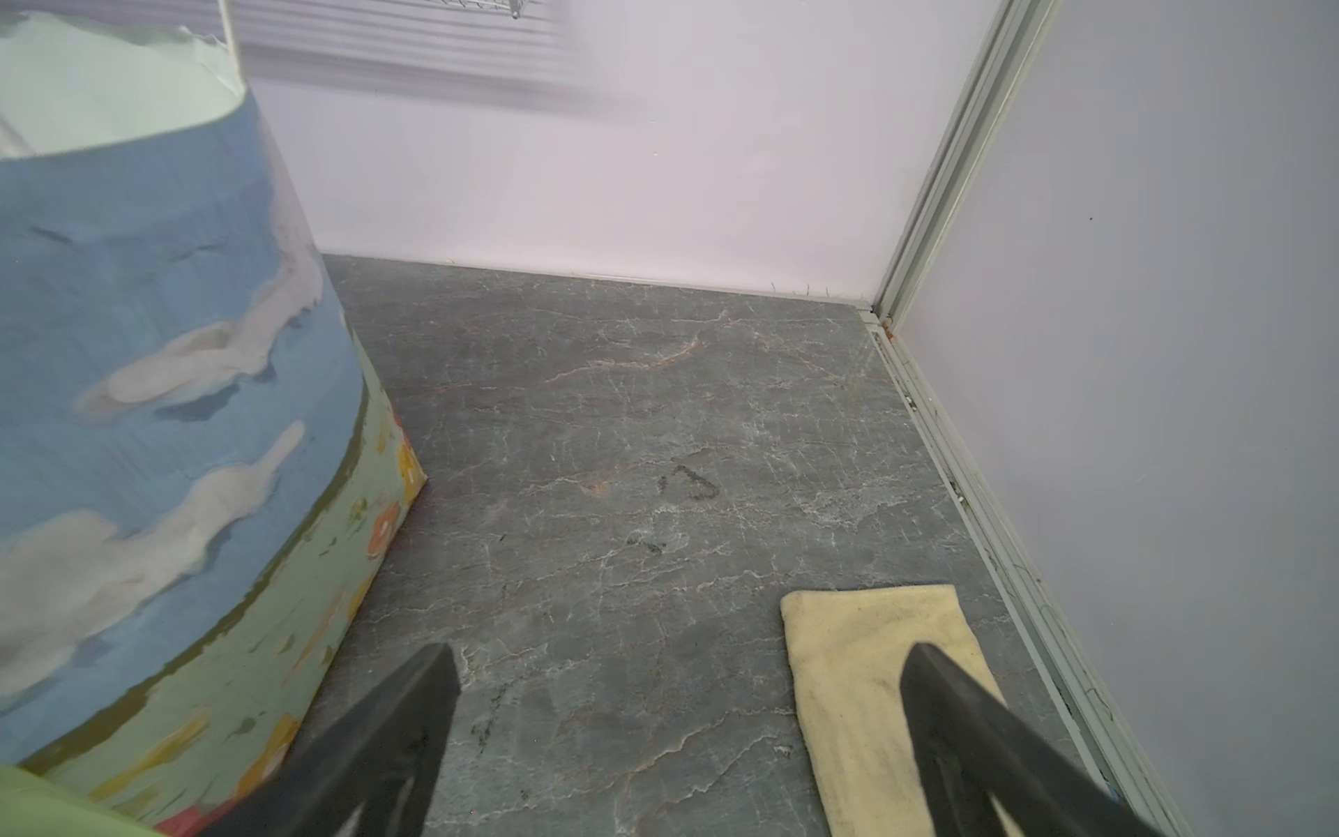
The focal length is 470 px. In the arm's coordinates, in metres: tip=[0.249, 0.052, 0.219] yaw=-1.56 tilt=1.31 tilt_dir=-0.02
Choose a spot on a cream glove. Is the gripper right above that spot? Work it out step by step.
Cream glove: pixel (862, 653)
Going straight down, the gripper lands: below the image
Error right in the image ≈ 0.142 m
Error up in the image ≈ 0.087 m
Image right, in the arm's axes = (cos(yaw), sin(yaw)) = (cos(-1.56), sin(-1.56)) = (0.011, -1.000)
Image up, in the arm's axes = (-sin(yaw), cos(yaw)) = (1.000, 0.011)
Move = error right · image right + error up · image up = 0.142 · (0.011, -1.000) + 0.087 · (1.000, 0.011) = (0.089, -0.141) m
New position = tip + move = (0.249, 0.052) + (0.089, -0.141) = (0.338, -0.089) m
Distance to move = √(0.089² + (-0.141)²) = 0.167 m
Lined up (within 0.02 m)? 0.167 ≥ 0.02, so no
